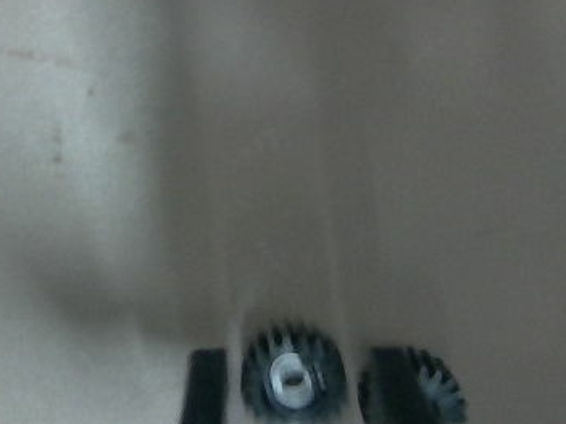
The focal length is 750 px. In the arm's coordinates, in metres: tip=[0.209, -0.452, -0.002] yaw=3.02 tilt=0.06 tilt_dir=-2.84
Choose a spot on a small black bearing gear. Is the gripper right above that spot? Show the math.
Small black bearing gear: pixel (292, 373)
Where the gripper would land: (298, 390)
Error right in the image ≈ 0.000 m
Error up in the image ≈ 0.004 m
Image right, in the arm's axes = (cos(yaw), sin(yaw)) = (cos(3.02), sin(3.02)) = (-0.993, 0.121)
Image up, in the arm's axes = (-sin(yaw), cos(yaw)) = (-0.121, -0.993)
Move = error right × image right + error up × image up = 0.000 × (-0.993, 0.121) + 0.004 × (-0.121, -0.993) = (0.000, -0.004) m
Goal = tip + move = (0.209, -0.452) + (0.000, -0.004) = (0.209, -0.456) m
Length of the move = √(0.000² + (-0.004)²) = 0.004 m
Lined up (within 0.02 m)? 0.004 < 0.02, so yes
